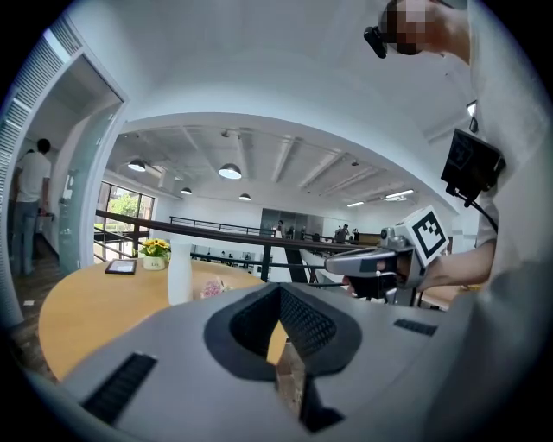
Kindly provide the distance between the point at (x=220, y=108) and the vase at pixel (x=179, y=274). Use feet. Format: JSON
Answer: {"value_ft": 4.7}
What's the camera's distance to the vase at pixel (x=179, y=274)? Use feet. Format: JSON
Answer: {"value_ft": 1.1}
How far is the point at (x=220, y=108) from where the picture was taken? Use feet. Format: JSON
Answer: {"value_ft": 3.2}
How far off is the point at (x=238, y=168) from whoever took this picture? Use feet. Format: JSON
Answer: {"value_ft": 8.2}
